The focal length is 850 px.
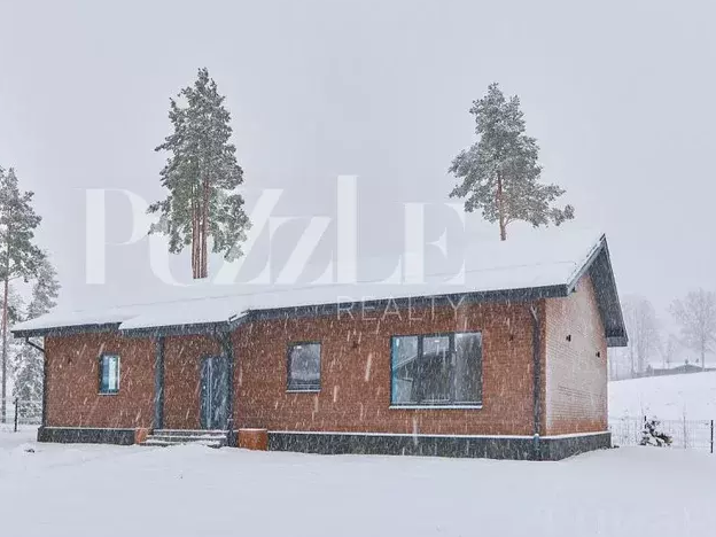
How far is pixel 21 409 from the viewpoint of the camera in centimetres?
3711

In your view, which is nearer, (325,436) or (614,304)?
(325,436)

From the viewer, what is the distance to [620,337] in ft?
84.2

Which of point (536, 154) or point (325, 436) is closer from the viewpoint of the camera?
point (325, 436)

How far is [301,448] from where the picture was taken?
1876 centimetres

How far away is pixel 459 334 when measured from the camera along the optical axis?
17550 mm

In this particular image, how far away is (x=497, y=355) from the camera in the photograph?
17079 millimetres

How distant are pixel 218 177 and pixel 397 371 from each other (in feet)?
76.9

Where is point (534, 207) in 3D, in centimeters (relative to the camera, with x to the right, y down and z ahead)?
(767, -270, 3830)

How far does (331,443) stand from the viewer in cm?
1843

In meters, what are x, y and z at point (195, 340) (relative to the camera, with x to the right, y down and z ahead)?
(-3.98, 1.77, 20.65)

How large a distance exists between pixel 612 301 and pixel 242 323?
9.90 m

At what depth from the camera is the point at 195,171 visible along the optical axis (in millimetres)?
39044

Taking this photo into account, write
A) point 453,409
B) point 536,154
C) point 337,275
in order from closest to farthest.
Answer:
1. point 453,409
2. point 337,275
3. point 536,154

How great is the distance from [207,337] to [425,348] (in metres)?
5.60

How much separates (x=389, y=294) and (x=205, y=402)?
19.3 ft

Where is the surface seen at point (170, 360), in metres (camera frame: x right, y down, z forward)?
(-4.65, 2.30, 20.82)

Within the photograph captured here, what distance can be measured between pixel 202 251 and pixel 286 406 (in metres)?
20.9

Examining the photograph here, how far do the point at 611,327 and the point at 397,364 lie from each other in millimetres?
9039

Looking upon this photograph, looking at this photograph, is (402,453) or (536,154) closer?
(402,453)

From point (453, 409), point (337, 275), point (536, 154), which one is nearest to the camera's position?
point (453, 409)

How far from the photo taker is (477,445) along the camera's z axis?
1695 cm

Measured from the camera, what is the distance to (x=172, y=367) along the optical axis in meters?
20.8
